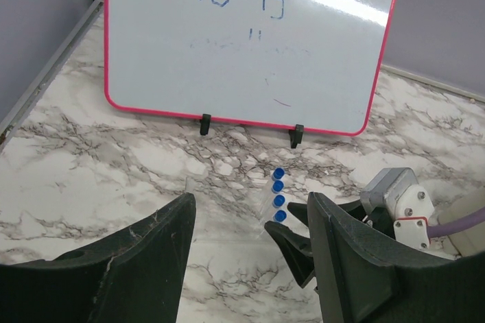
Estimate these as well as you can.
**Quick one: lateral offset from the jaws to the blue cap at pixel (x=280, y=217)? Roughly is fine.**
Right by 2 centimeters.

**How far is the blue cap at pixel (x=280, y=217) beyond where the jaws currently end, along the gripper axis? Roughly is fine.**
About 9 centimeters.

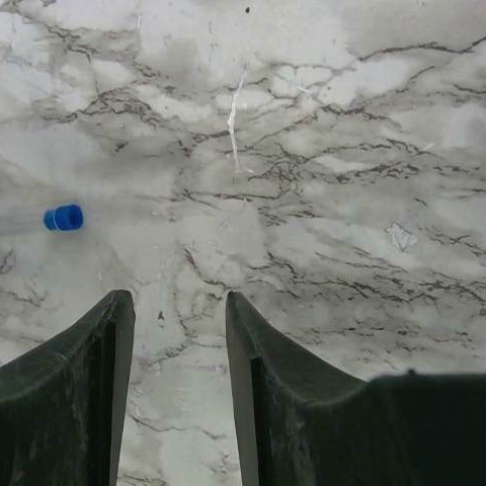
**Quick one: lateral offset from the jaws to the blue cap at pixel (x=64, y=218)? Roughly is fine.**
Left by 6 centimeters.

**How far is the blue cap at pixel (x=64, y=218) beyond where the jaws currently end, along the gripper axis? Roughly is fine.**
About 8 centimeters.

